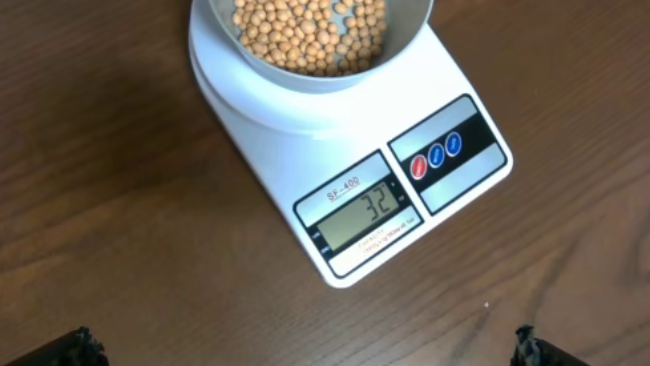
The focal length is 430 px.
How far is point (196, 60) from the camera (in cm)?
26.1
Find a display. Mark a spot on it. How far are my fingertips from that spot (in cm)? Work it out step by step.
Where the fingertips would meet: pixel (306, 362), depth ≈ 9.5 cm
Display: pixel (374, 206), depth ≈ 27.2 cm
Forward = object depth - fingertip depth = 27.2 - 9.5 = 17.7 cm
Right of the fingertips ≈ 4.1 cm
Down from the fingertips ≈ -3.5 cm
Total distance = sqrt(forward^2 + right^2 + down^2) = sqrt(17.7^2 + 4.1^2 + (-3.5)^2) = 18.5 cm
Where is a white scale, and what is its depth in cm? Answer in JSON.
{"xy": [374, 156], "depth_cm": 27.3}
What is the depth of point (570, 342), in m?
0.291
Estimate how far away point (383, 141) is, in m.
0.275
